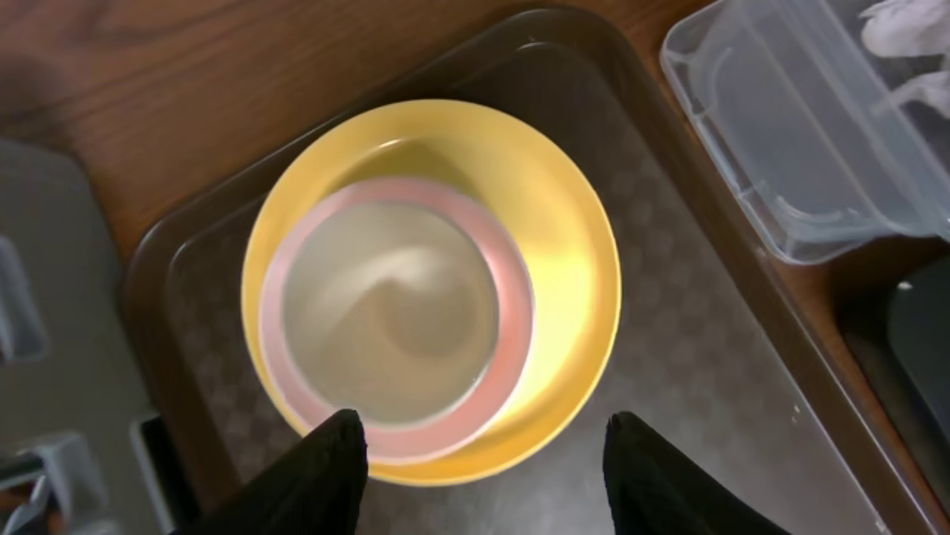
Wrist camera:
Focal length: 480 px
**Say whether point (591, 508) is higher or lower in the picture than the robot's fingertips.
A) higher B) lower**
B

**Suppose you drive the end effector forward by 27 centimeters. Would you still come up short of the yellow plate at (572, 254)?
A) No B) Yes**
A

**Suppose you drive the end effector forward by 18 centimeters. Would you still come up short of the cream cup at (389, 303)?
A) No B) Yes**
A

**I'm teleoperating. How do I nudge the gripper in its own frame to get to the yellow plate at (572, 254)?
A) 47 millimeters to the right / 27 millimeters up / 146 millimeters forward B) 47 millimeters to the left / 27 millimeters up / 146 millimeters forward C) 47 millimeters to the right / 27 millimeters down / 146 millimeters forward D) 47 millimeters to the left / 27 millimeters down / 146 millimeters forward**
C

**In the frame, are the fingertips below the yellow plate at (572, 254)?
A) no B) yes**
B

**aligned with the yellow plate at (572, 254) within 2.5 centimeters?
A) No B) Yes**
A

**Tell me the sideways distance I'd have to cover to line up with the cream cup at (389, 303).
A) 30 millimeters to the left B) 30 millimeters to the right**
A

